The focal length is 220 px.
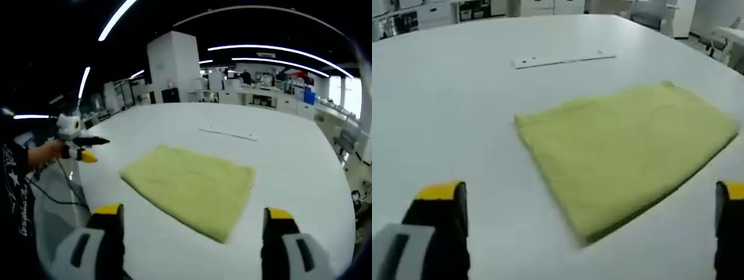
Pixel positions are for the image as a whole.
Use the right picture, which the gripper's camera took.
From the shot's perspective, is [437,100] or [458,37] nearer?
[437,100]

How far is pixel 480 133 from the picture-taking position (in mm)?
322

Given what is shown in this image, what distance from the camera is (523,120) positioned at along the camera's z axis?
343 mm

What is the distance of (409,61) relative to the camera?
0.53 metres

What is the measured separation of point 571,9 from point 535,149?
249.8 cm

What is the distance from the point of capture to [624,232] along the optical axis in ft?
0.68

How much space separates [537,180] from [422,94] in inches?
13.12

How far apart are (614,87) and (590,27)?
0.52 meters

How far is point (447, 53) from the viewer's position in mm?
567

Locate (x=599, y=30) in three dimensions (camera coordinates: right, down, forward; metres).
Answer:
(0.166, -0.455, 0.799)

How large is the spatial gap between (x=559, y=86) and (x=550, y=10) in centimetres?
221.6

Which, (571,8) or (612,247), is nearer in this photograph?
(612,247)

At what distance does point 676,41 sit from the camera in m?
0.76

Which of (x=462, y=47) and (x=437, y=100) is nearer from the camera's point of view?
(x=437, y=100)

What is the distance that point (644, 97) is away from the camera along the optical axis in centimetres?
40.0

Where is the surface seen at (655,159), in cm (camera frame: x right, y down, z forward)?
(13.6, 3.2, 28.4)

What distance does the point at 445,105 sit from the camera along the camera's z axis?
371mm
